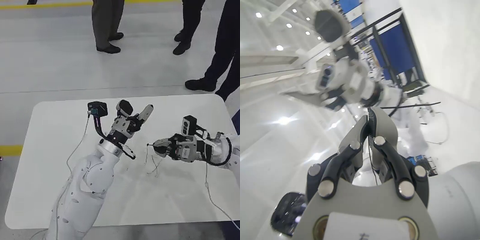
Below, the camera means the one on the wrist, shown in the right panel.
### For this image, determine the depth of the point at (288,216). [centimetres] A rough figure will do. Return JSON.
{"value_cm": 40}

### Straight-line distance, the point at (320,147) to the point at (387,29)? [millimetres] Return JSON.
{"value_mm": 4309}

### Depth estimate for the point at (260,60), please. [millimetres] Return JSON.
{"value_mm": 3125}

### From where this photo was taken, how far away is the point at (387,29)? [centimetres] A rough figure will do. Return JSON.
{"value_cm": 122}

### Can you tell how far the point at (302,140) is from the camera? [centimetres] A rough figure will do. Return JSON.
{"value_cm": 391}

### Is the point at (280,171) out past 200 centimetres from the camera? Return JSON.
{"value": true}

